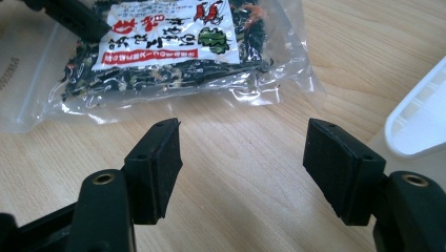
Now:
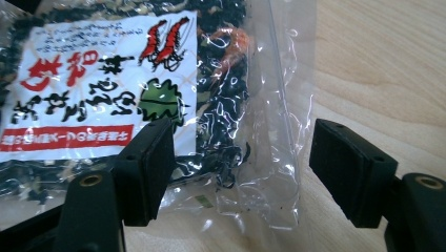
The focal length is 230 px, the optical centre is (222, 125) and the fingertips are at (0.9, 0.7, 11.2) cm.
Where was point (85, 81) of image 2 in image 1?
[159, 28]
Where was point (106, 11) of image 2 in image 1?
out of view
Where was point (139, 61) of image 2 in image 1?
[194, 19]
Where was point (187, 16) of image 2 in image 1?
out of view
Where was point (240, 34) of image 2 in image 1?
[257, 7]
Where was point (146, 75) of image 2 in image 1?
[200, 26]
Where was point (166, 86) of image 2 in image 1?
[215, 31]
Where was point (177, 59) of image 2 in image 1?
[218, 19]
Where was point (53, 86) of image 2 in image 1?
[135, 31]
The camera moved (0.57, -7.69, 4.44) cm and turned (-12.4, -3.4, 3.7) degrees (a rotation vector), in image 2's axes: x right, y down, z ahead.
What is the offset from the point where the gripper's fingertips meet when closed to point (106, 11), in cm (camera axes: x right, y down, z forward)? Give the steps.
Match in image 1: out of view, so can't triangulate
Depth by eye ≈ 15.6 cm
Right of the camera ≈ -8.0 cm
Down from the camera ≈ -7.9 cm
From the fingertips = (right, down, depth) − fingertips = (-8.0, -7.9, 15.6) − (0.9, 0.7, 11.2) = (-8.9, -8.6, 4.4) cm
Between the fingers? no
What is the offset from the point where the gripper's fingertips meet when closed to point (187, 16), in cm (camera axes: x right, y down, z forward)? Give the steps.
Match in image 1: out of view, so can't triangulate
Depth by eye ≈ 14.7 cm
Right of the camera = (x − centre x) × depth ÷ focal length = (187 − 222) × 14.7 ÷ 230 = -2.2 cm
Down from the camera = (y − centre y) × depth ÷ focal length = (16 − 125) × 14.7 ÷ 230 = -7.0 cm
From the fingertips = (right, down, depth) − fingertips = (-2.2, -7.0, 14.7) − (0.9, 0.7, 11.2) = (-3.1, -7.7, 3.5) cm
Between the fingers? no
